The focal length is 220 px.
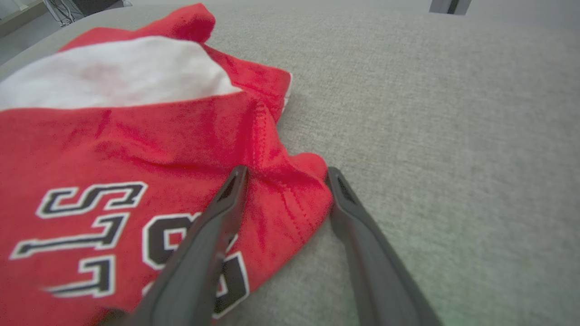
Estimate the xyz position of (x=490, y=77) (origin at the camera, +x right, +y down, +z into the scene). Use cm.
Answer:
(11.9, -4.9, 12.7)

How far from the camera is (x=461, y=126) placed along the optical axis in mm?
107

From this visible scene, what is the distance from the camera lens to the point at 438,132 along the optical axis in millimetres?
107

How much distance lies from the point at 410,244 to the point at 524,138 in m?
0.080

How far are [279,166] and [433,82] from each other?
0.351 ft

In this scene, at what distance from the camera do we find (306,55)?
164mm

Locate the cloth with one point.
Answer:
(136, 149)

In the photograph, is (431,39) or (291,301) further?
(431,39)

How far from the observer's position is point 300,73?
150 mm

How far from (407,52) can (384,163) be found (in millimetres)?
99

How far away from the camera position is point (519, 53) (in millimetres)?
140

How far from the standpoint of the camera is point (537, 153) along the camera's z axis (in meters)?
0.094

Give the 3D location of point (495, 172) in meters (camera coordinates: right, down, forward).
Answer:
(0.087, 0.005, 0.091)

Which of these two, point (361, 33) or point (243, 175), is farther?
point (361, 33)

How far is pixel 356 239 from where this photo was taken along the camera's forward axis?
7.1cm

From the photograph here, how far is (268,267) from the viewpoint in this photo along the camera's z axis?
7.9 cm

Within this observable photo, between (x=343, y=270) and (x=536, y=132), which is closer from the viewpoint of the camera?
(x=343, y=270)
